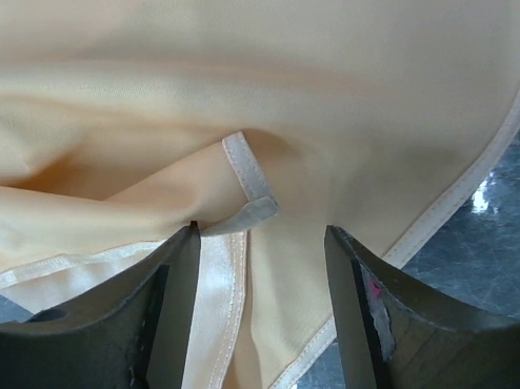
**Question:** How far away is the napkin at <280, 53> from the hand's fingertips?
**Answer:** 6.7cm

